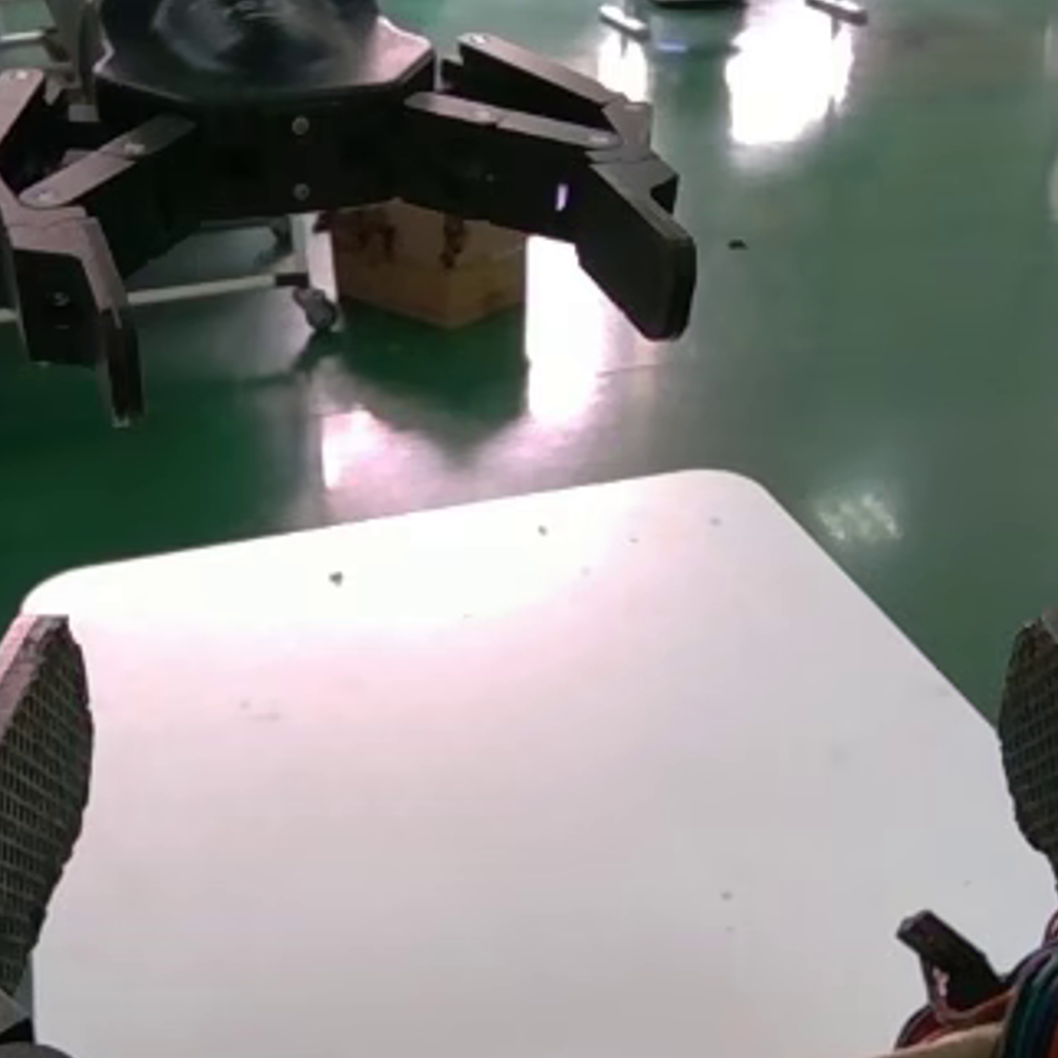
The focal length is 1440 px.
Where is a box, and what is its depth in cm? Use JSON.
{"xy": [432, 267], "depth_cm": 291.0}
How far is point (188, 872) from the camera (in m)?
0.748
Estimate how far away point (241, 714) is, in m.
0.850
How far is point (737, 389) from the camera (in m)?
2.598
